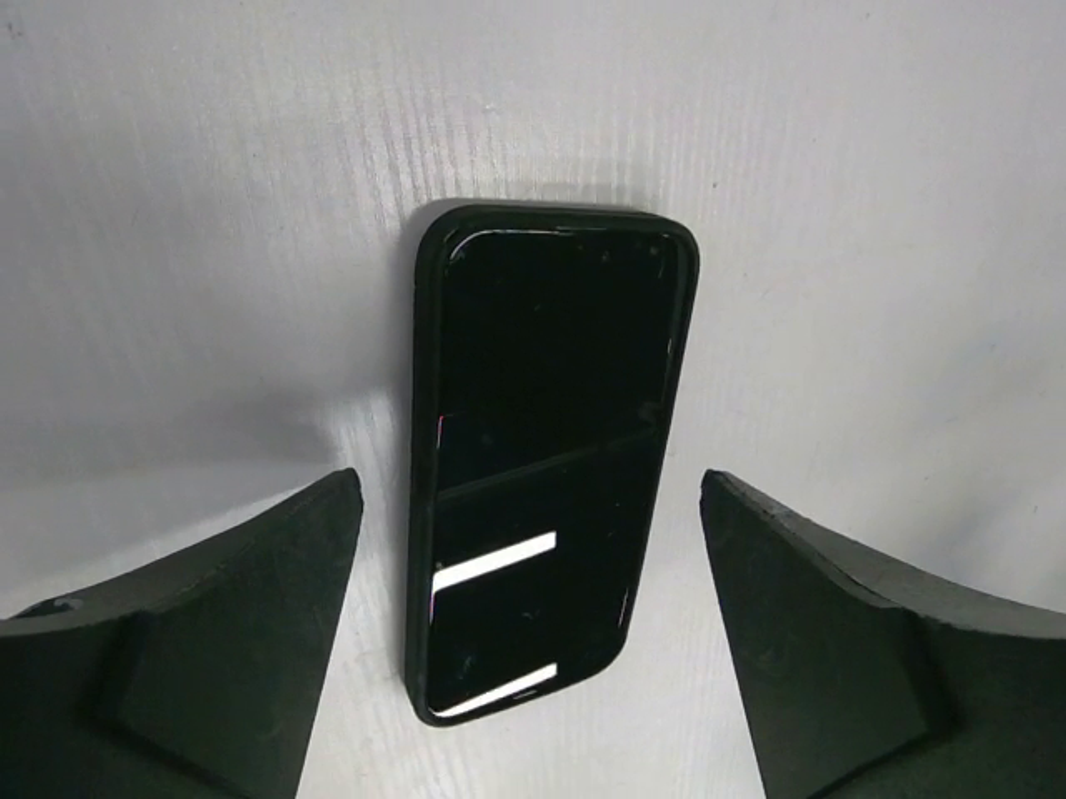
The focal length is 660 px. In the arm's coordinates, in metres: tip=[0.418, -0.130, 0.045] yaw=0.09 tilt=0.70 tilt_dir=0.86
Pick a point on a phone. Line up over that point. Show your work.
Phone: at (550, 458)
Going straight down, the gripper lands at: (490, 451)
Offset right in the picture ≈ 0.017 m
Offset up in the picture ≈ -0.007 m
Picture right, in the arm's axes = (cos(yaw), sin(yaw)) = (cos(0.09), sin(0.09)) = (0.996, 0.090)
Picture up, in the arm's axes = (-sin(yaw), cos(yaw)) = (-0.090, 0.996)
Move = offset right * picture right + offset up * picture up = 0.017 * (0.996, 0.090) + (-0.007) * (-0.090, 0.996) = (0.018, -0.005) m
New position = tip + move = (0.418, -0.130) + (0.018, -0.005) = (0.436, -0.135) m
Length of the move = sqrt(0.018^2 + (-0.005)^2) = 0.019 m
Lined up before moving (within 0.02 m)? 0.019 < 0.02, so yes
